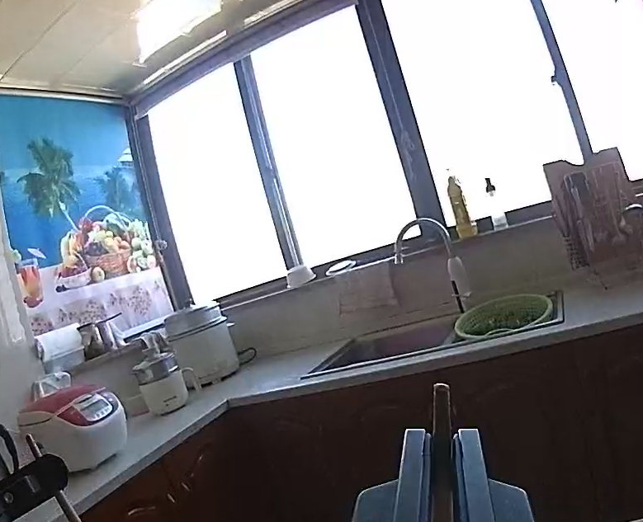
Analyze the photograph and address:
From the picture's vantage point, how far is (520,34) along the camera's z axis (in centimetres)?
176.7

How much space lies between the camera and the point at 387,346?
1.760m

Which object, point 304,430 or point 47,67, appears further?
point 47,67

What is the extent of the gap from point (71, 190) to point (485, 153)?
1.783 metres

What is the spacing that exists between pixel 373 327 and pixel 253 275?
0.725 meters

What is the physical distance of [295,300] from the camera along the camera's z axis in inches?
83.61

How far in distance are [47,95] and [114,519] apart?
1851mm

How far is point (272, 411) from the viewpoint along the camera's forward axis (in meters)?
1.543

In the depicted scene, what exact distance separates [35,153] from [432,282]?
5.807ft

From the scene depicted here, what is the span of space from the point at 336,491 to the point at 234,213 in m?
1.388

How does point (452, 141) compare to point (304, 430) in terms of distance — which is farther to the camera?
point (452, 141)

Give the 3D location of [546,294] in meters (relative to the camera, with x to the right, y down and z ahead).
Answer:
(0.750, 0.107, 1.589)

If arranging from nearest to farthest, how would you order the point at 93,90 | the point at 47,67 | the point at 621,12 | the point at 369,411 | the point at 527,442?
the point at 527,442
the point at 369,411
the point at 621,12
the point at 47,67
the point at 93,90

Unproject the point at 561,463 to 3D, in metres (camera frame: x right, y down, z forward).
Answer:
(0.632, 0.544, 1.178)

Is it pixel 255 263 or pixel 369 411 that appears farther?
pixel 255 263

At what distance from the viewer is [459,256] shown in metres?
1.766

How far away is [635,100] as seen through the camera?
5.241ft

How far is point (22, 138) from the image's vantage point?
6.183 feet

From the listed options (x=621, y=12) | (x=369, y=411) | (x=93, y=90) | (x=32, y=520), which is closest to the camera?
(x=32, y=520)

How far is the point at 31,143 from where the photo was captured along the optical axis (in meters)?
1.927

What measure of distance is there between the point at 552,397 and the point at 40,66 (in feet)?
7.549

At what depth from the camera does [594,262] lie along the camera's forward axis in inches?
55.41

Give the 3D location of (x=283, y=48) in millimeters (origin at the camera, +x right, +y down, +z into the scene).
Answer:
(-213, -984, 2225)
